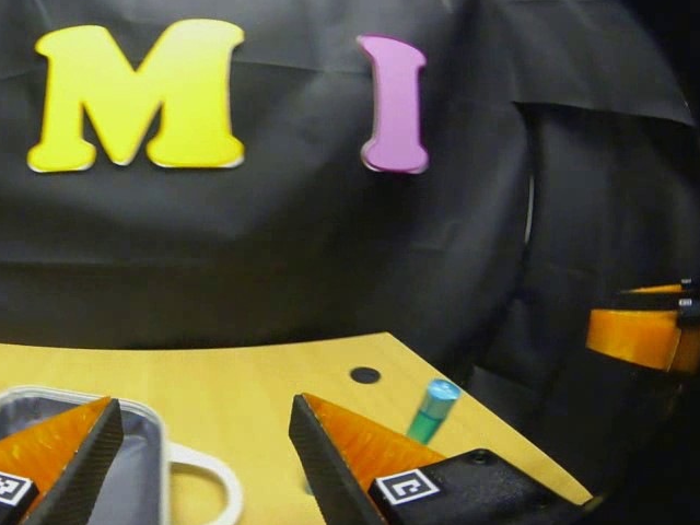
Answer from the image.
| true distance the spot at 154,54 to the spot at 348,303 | 23.6 in. |
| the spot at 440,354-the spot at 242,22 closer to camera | The spot at 242,22. |
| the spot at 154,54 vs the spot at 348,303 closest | The spot at 154,54. |
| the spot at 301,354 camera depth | 22.6 in. |
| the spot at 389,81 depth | 23.2 in. |
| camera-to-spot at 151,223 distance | 17.7 in. |
